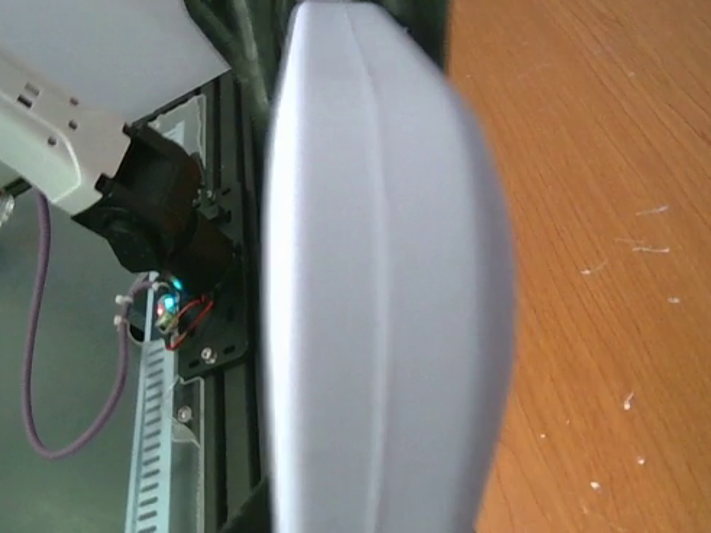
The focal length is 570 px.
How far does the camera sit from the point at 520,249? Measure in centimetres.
About 40.2 centimetres from the camera.
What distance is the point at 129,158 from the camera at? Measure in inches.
The camera is 15.7 inches from the point at 129,158.
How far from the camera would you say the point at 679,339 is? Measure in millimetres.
325 millimetres from the camera.
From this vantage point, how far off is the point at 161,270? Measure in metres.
Close to 0.443 metres.
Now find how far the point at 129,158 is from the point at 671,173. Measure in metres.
Estimated: 0.371 metres.
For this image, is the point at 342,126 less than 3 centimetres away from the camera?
no
